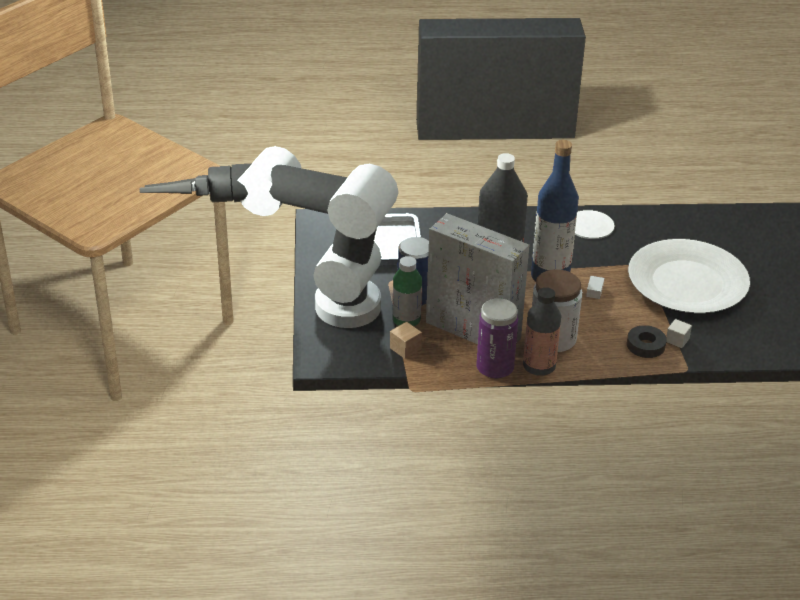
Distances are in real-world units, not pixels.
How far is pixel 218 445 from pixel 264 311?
0.502 meters

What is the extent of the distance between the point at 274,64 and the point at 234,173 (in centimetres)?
210.5

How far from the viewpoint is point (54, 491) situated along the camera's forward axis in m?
3.257

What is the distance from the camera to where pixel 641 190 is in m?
4.236

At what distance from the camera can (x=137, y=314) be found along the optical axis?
12.309 ft

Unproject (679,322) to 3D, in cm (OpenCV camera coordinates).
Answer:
(51.5, 4.1, 267.4)

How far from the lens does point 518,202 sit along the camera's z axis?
2.610 m

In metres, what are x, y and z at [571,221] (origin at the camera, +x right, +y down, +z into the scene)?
(0.321, -0.147, 2.720)

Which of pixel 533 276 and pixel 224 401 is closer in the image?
pixel 533 276

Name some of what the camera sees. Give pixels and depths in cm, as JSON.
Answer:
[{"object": "bottle", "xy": [556, 216], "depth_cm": 270.2}]

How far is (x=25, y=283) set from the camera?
12.616 ft

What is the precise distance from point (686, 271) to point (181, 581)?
4.034 ft

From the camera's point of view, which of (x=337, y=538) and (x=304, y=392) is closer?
(x=337, y=538)

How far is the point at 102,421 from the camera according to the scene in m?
3.437

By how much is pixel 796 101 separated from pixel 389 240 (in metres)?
2.224

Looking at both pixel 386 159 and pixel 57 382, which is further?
pixel 386 159

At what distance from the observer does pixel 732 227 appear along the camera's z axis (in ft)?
9.745

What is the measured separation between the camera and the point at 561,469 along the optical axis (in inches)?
131.40
